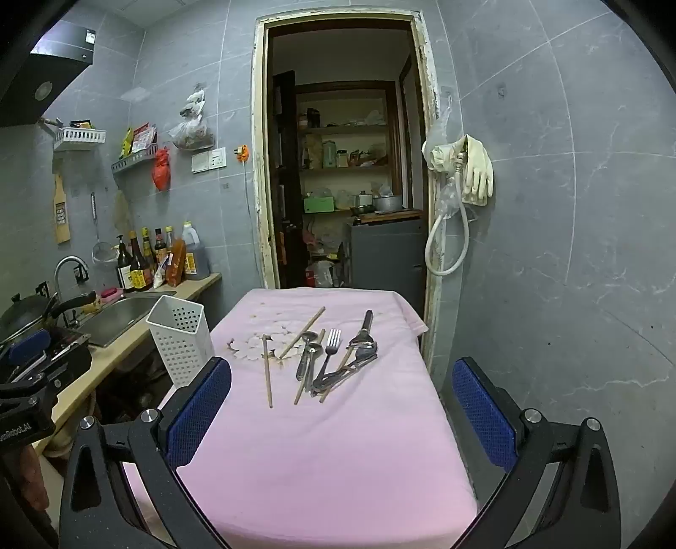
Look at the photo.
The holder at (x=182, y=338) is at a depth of 32.7 centimetres.
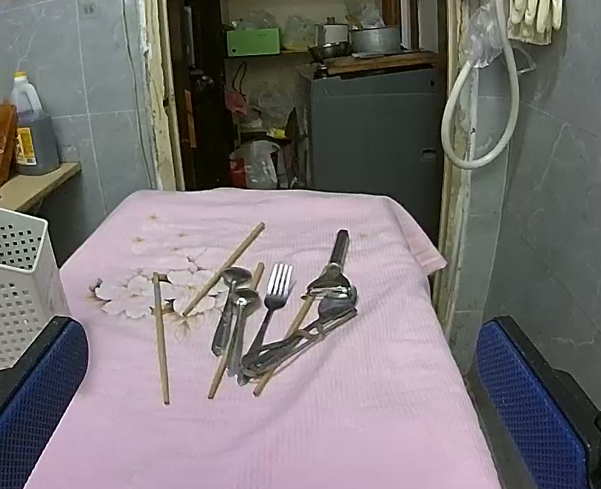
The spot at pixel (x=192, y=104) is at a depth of 177.0 centimetres.
